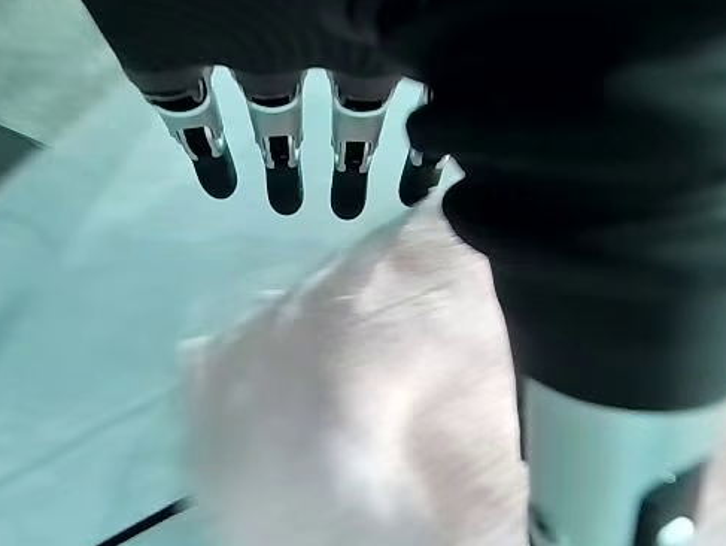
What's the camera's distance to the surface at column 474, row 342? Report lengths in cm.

18.5cm

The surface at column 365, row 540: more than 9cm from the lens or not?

Yes

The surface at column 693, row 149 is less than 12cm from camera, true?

Yes

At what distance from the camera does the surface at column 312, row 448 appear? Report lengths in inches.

7.6in

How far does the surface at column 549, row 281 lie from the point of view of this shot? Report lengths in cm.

6.6cm

